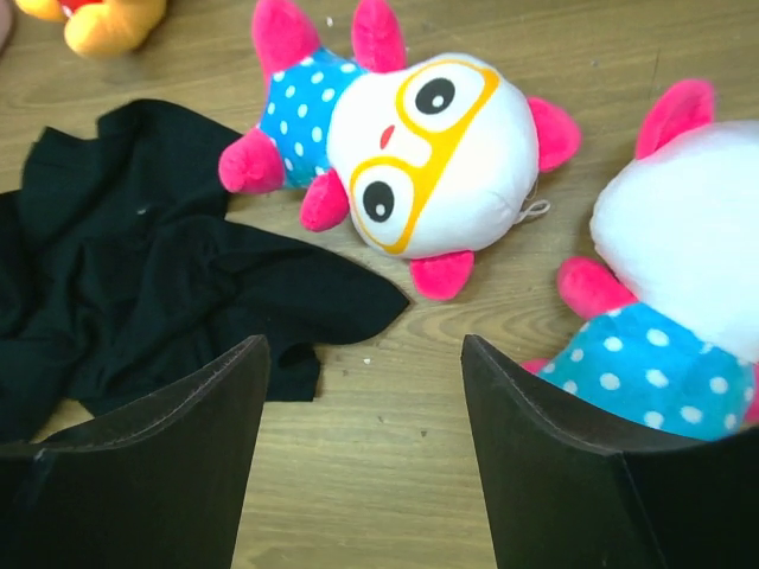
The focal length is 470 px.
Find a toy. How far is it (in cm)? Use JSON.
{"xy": [431, 151], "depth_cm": 23.0}
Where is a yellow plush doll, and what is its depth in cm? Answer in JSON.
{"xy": [103, 29], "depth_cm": 33.7}
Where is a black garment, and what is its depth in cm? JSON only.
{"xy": [131, 285], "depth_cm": 34.0}
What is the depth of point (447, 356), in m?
0.299
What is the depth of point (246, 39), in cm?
35.5
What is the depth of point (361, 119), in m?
0.246
